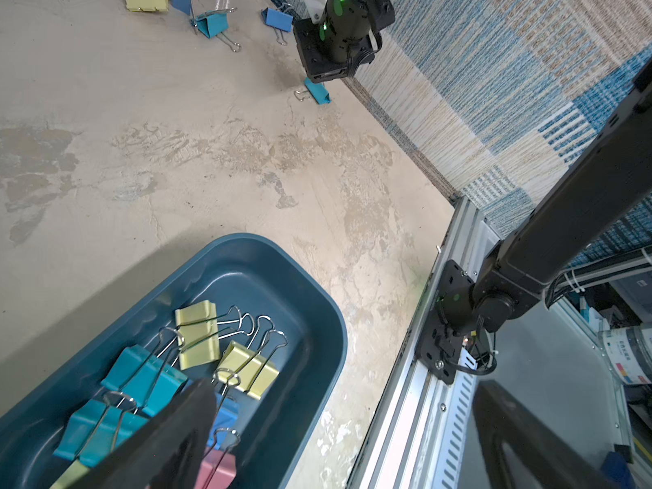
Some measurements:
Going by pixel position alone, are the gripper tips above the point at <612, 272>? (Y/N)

N

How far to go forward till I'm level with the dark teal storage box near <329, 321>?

15.9cm

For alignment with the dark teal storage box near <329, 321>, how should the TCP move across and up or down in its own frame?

2.0cm to the left; 11.8cm down

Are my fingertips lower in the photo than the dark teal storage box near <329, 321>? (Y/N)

Y

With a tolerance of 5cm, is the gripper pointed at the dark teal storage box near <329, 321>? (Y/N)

N

